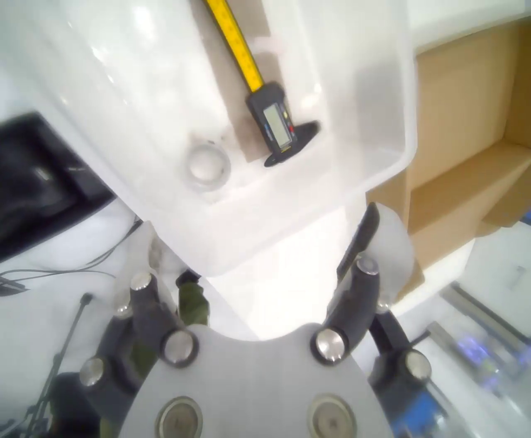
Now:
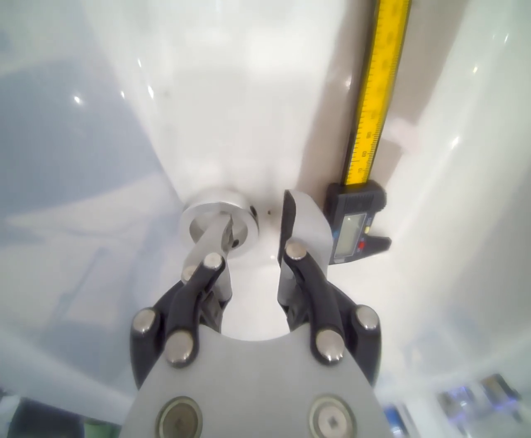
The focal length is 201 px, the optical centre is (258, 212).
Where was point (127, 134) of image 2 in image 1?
[60, 118]
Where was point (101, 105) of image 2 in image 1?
[43, 103]
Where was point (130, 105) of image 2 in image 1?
[59, 99]
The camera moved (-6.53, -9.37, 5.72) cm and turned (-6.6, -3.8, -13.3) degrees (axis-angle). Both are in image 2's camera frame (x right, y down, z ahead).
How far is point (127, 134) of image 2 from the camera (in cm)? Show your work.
Match in image 1: (60, 118)
Lens distortion: too large to triangulate
Estimated depth ≈ 9.9 cm
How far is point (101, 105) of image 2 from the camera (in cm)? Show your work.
Match in image 1: (43, 103)
Lens distortion: too large to triangulate
Estimated depth ≈ 8.9 cm
